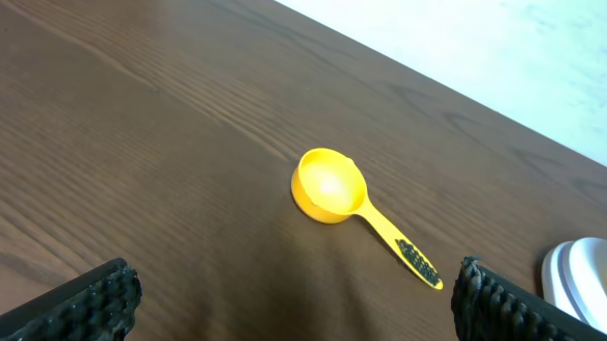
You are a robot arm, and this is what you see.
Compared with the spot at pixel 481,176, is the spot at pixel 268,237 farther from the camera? no
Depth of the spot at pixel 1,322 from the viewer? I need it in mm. 61 millimeters
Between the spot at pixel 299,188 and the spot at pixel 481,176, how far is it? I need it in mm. 260 millimeters
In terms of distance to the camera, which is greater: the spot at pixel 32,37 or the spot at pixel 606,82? the spot at pixel 606,82
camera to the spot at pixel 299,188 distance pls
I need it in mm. 275 millimeters
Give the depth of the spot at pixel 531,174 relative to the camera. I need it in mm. 456 millimeters
